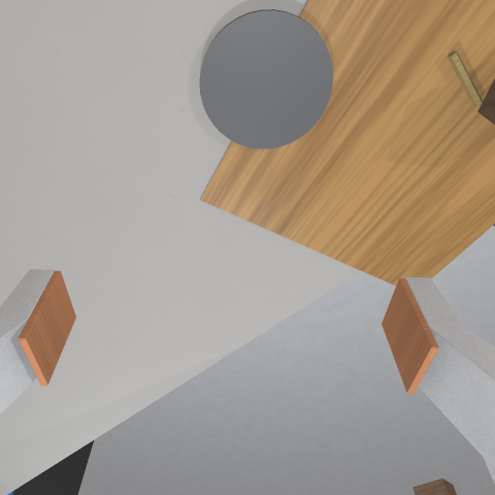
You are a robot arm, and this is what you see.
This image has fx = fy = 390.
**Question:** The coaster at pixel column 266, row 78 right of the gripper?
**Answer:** yes

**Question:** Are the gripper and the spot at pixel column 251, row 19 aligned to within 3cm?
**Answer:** no

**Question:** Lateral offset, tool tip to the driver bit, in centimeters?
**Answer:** right 14.8

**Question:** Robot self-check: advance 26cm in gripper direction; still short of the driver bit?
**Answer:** no

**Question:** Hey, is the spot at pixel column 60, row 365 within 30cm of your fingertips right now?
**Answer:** no

